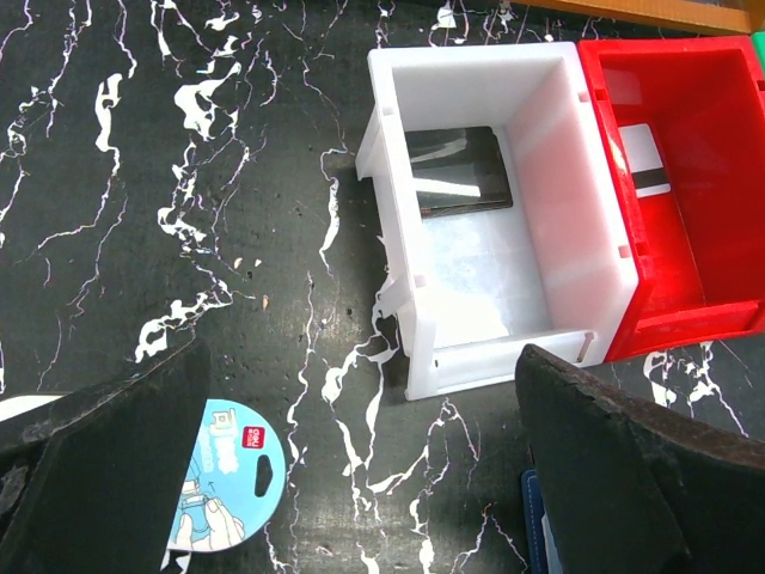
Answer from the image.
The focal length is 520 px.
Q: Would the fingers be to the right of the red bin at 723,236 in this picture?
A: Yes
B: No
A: B
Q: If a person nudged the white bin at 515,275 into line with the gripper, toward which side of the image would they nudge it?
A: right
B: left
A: B
